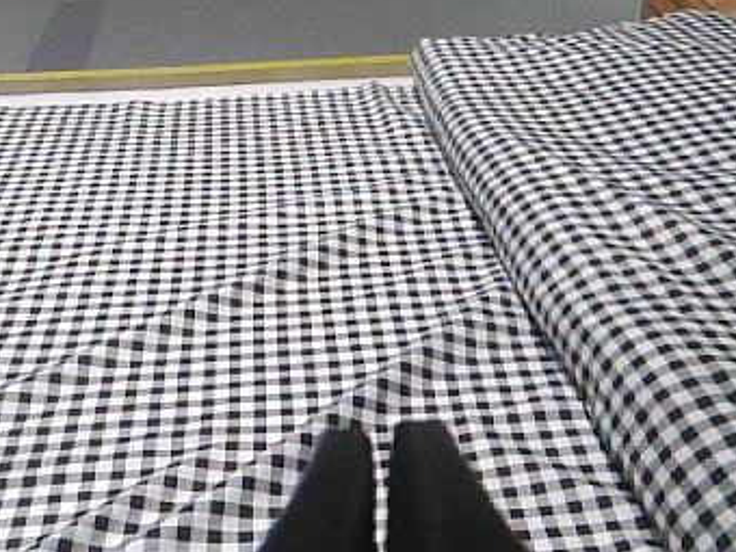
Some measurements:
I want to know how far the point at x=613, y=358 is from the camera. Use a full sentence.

Relative to the camera, the point at x=613, y=358 sits at a depth of 78.6 cm.

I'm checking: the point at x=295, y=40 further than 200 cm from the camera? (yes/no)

Yes

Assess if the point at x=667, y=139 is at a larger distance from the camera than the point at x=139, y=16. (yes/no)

No

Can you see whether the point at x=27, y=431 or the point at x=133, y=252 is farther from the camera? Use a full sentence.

Of the two, the point at x=27, y=431 and the point at x=133, y=252, the farther is the point at x=133, y=252.

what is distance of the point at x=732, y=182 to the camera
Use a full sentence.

The picture puts the point at x=732, y=182 at a depth of 99.5 cm.

